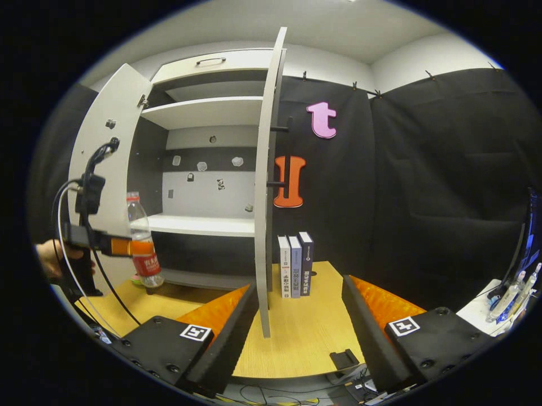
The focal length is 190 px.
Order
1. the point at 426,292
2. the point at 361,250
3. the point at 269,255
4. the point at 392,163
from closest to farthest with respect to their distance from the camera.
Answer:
1. the point at 269,255
2. the point at 426,292
3. the point at 392,163
4. the point at 361,250

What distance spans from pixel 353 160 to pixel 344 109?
389mm

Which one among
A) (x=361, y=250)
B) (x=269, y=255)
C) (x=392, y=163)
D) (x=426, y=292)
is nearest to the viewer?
(x=269, y=255)

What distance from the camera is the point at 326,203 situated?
35.77 inches

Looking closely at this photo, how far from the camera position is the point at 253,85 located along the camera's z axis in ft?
1.874

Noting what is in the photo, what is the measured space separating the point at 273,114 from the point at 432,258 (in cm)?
97.1

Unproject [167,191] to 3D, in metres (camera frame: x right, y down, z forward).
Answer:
(-0.442, -0.058, 0.673)

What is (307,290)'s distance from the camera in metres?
0.587

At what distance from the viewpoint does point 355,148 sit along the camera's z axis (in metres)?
0.898

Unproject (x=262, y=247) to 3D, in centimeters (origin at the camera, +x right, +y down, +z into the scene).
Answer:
(-1.2, 6.4, 22.1)

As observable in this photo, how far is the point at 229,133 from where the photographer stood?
0.676 meters

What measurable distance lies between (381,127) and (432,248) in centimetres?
86.1

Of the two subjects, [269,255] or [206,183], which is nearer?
[269,255]

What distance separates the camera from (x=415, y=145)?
0.672 metres

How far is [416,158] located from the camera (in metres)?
0.678

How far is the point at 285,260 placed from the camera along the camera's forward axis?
560 millimetres

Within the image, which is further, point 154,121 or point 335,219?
point 335,219

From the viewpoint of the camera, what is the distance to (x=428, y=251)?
1.929 ft

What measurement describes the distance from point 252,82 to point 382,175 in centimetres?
88.5

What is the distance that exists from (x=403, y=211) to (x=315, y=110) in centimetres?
80.9

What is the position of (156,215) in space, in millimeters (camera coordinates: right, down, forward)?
(-474, 52, 628)

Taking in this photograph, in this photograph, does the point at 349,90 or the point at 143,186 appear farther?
the point at 349,90

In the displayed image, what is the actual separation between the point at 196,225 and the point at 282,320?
43.1 centimetres
